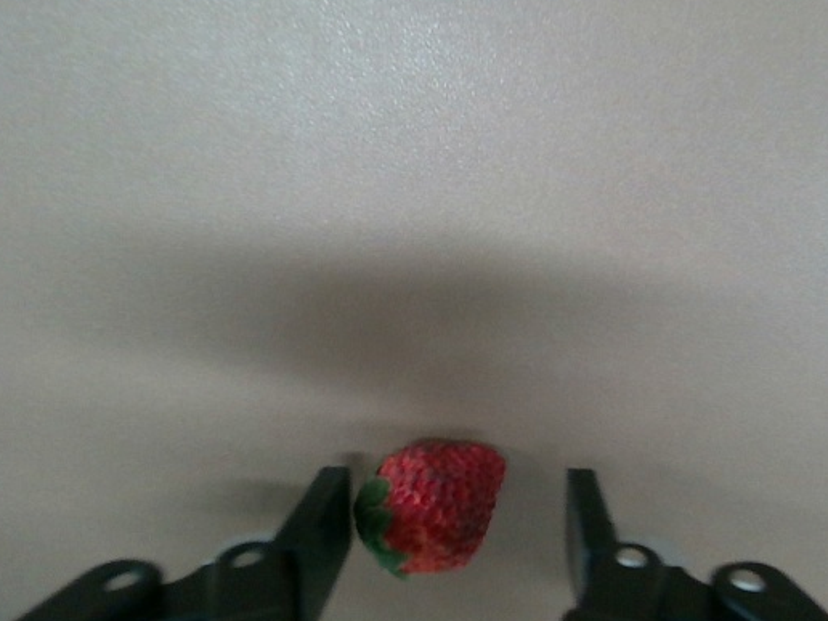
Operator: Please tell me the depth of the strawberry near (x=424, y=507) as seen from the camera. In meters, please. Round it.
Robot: 0.14m
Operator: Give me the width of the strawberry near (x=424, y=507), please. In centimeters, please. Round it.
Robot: 3cm
